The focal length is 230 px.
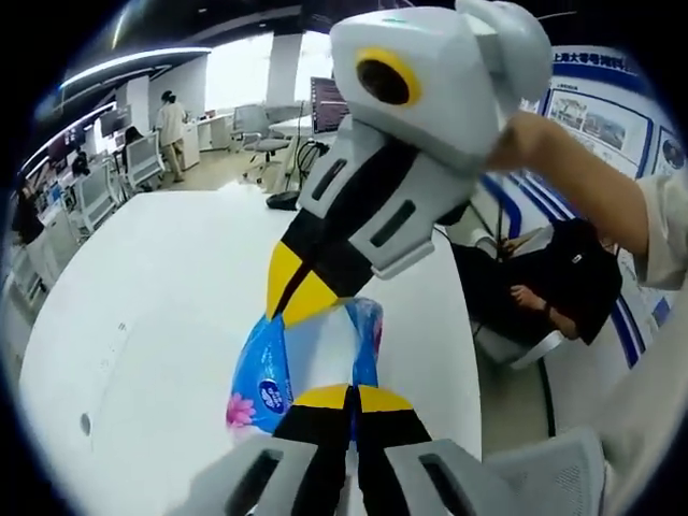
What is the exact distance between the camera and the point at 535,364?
1.132 metres

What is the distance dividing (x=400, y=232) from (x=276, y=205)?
0.495m

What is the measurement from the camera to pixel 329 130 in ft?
2.283

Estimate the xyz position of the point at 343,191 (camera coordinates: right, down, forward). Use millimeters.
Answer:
(-6, -44, 107)

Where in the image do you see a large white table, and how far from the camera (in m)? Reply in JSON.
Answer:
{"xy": [161, 312], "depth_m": 0.276}

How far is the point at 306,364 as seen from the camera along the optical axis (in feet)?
0.394

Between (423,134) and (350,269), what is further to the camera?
(350,269)

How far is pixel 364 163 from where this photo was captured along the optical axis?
0.102m

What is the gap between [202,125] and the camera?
2488 millimetres

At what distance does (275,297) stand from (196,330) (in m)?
0.254

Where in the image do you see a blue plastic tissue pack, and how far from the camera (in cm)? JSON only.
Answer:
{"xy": [269, 371], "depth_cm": 11.5}

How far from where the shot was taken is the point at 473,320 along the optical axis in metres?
0.737

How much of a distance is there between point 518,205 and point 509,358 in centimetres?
166.8

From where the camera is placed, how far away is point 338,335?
12.9 cm

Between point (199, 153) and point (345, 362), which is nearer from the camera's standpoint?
point (345, 362)

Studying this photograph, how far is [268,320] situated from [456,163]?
0.127 metres

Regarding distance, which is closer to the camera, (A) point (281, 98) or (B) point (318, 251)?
(B) point (318, 251)

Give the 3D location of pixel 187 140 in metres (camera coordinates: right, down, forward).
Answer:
(-2.485, -2.088, 2.180)

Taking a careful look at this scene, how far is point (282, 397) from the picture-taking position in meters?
0.109
